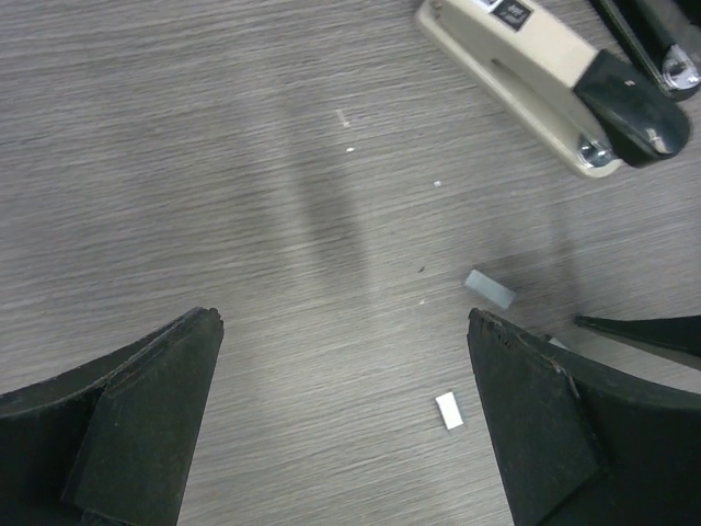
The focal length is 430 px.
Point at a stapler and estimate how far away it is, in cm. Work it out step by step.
Pixel: (589, 106)
Edge pixels: (516, 117), (583, 40)
Span in the image = sqrt((583 - 516)^2 + (117 - 40)^2) = 102 px
Real span: about 5.2 cm
Depth = focal length * real span / span in the image = 430 * 5.2 / 102 = 21.9 cm
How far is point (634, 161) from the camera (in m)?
0.223
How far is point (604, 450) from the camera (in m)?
0.072
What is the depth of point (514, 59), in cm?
21.5
